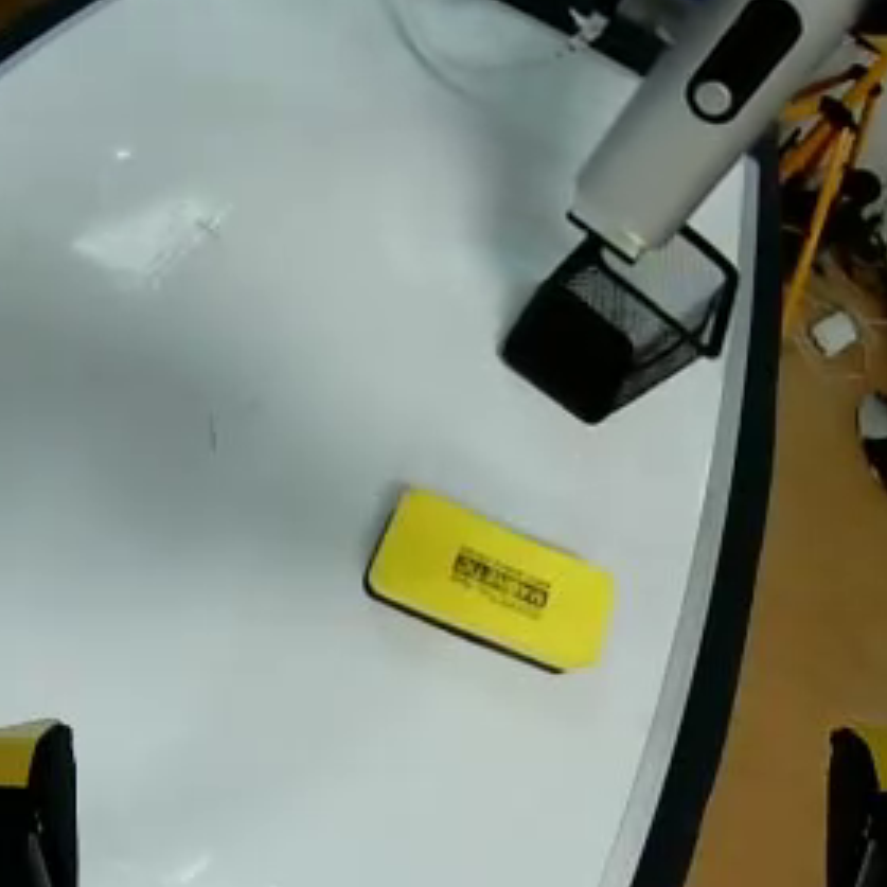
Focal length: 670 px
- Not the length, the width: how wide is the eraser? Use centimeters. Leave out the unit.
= 5.2
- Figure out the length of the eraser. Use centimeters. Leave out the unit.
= 11.1
